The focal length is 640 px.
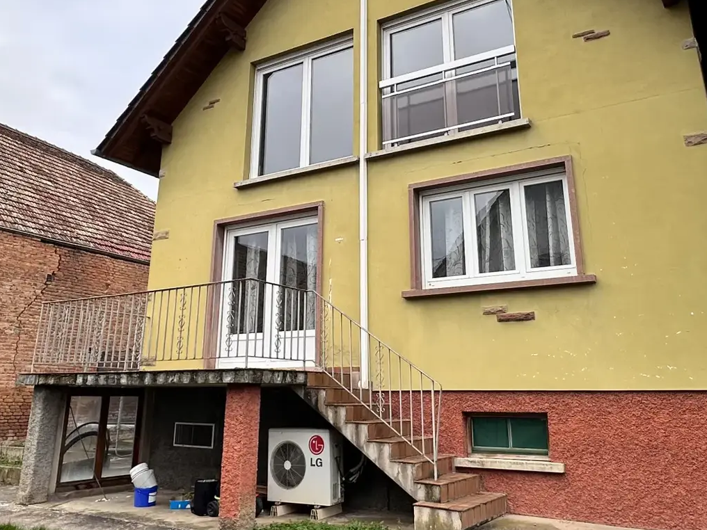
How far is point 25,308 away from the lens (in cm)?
1526

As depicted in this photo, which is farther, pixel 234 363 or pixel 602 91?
pixel 234 363

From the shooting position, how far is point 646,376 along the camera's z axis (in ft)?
20.9

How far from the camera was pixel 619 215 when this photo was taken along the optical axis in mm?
6644

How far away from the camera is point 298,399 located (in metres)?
8.56

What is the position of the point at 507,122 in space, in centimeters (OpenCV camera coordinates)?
(186, -174, 747)

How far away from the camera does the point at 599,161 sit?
6.83m

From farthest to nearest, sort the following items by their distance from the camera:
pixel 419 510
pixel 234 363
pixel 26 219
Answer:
pixel 26 219 → pixel 234 363 → pixel 419 510

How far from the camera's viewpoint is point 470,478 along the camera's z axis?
22.6ft

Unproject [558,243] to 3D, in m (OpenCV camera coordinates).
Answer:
(2.28, -0.27, 7.10)

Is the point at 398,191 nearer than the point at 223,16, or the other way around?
the point at 398,191

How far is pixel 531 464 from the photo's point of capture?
22.4 feet

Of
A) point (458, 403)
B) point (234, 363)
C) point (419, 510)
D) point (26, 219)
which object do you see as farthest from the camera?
point (26, 219)

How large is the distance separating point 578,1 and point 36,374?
26.6 feet

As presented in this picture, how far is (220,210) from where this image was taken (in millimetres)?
9649

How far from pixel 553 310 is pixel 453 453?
195cm

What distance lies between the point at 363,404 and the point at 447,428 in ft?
3.39

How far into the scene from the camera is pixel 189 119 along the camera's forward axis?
406 inches

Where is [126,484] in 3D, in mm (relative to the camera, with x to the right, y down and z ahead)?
(-3440, 3265, 10193)

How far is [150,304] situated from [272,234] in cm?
225

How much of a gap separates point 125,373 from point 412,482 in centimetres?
351

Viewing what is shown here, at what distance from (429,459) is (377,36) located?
5.58 metres
